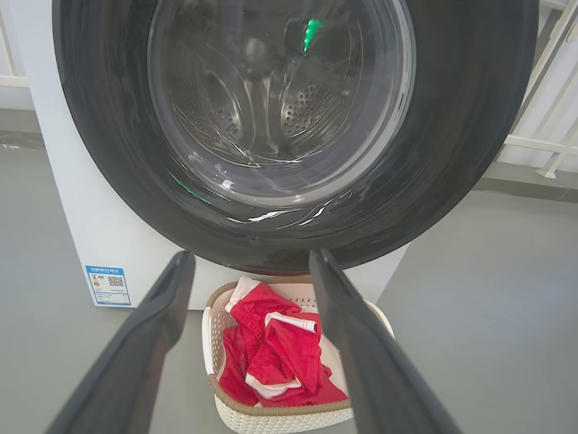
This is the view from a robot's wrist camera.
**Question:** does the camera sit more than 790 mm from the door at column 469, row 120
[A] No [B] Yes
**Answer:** A

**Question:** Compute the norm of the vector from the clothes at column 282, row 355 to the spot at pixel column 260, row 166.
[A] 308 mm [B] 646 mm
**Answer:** A

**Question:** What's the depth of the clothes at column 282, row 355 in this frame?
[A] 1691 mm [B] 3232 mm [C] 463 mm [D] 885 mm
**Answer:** C

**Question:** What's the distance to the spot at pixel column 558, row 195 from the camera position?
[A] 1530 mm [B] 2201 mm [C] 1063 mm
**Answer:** A

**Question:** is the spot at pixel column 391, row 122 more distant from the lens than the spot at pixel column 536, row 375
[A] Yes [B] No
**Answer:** B

